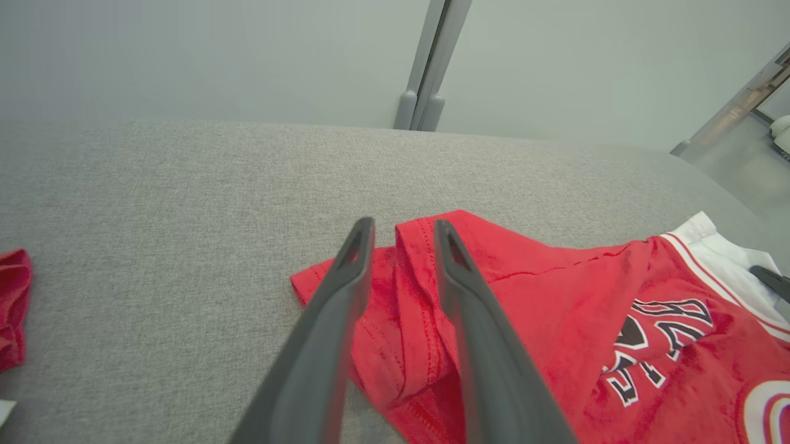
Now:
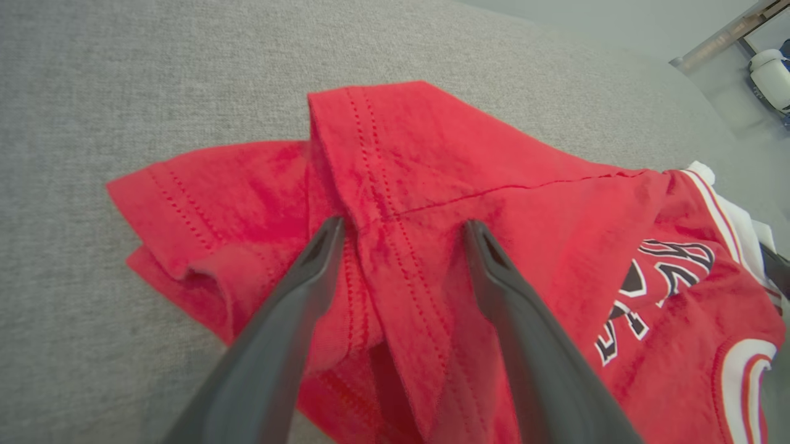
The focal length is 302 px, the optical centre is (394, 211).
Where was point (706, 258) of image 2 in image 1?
[700, 312]
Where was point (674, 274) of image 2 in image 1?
[672, 328]
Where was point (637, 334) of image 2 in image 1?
[655, 383]
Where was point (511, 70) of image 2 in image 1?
[520, 182]
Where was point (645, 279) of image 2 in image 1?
[646, 335]
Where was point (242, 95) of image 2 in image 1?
[348, 220]
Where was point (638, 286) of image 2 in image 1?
[640, 341]
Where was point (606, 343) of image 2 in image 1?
[624, 387]
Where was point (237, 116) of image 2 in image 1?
[346, 232]
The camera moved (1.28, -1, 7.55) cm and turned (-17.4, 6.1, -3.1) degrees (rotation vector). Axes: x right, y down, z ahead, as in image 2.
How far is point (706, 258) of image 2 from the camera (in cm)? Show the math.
Match in image 1: (700, 312)
Lens distortion: too large to triangulate
Depth ≈ 17.7 cm
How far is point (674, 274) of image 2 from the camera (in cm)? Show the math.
Match in image 1: (672, 328)
Lens distortion: too large to triangulate
Depth ≈ 16.1 cm
